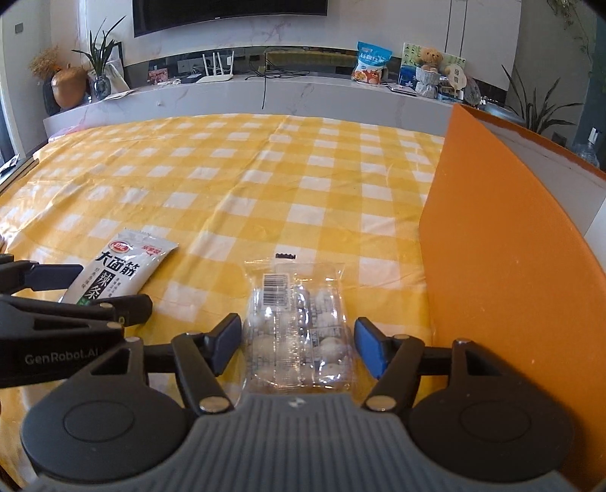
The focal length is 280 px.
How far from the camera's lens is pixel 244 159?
325 millimetres

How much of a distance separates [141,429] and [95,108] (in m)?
2.187

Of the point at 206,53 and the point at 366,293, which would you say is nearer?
the point at 366,293

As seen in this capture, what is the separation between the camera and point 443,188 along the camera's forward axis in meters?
0.180

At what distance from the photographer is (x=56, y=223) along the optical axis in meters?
0.236

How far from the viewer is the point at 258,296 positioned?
5.91 inches

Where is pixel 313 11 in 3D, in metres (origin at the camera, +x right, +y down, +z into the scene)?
(0.081, -1.275, 1.072)

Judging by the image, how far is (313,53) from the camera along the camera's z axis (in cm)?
133.7

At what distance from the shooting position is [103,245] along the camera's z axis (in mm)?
213

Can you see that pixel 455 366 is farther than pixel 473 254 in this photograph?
No

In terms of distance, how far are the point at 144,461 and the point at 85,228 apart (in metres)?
0.280

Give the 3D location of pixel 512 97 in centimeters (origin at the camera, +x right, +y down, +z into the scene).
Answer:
(135.3, -100.1, 119.1)

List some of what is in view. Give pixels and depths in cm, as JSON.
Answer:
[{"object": "orange box", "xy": [504, 265], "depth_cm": 9.1}]

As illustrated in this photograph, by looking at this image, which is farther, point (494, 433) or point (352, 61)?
point (352, 61)

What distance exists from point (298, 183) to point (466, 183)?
0.585 feet

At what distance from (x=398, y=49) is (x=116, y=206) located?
5.447ft

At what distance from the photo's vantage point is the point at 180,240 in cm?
21.8

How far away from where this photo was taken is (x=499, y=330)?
0.279ft
